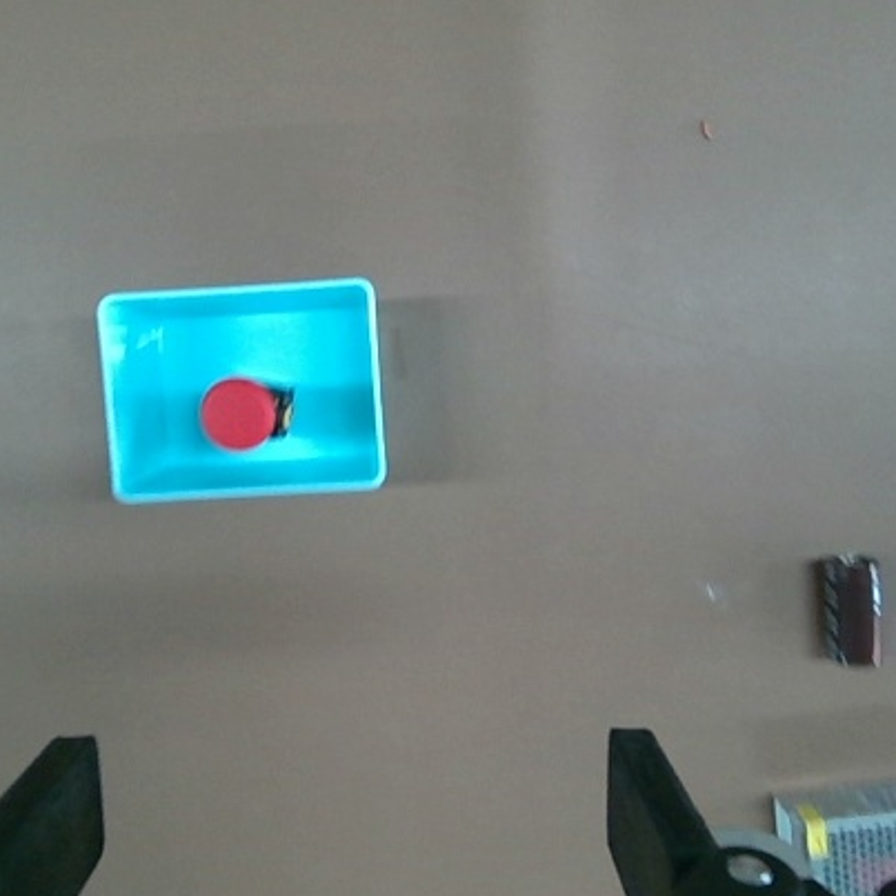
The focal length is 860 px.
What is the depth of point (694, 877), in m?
0.106
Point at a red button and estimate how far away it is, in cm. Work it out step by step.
Position in the image: (236, 412)
Endpoints: (201, 414), (276, 414)
Apparent size = 276 - 201 = 75 px
True size ~ 3.9 cm
Distance from the camera = focal length * true size / apparent size = 860 * 3.9 / 75 = 44.7 cm
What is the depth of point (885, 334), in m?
0.509
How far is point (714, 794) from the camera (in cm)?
53.0
